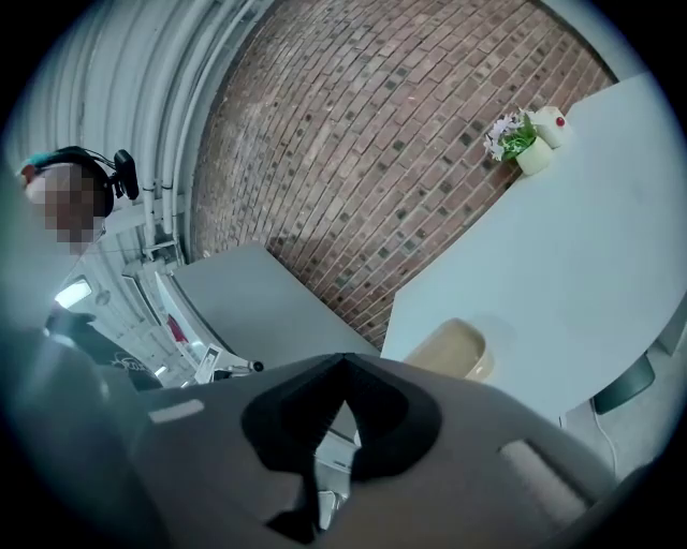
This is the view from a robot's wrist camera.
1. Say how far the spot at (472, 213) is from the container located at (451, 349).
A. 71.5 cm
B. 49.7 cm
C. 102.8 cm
B
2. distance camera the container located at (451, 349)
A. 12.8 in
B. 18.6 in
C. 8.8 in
C
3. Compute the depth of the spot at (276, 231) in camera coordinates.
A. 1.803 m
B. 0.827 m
B
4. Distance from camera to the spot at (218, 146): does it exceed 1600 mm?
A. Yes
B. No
B
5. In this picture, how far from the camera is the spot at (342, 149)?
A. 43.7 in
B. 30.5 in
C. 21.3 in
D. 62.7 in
C
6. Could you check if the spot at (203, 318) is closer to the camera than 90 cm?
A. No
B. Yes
B
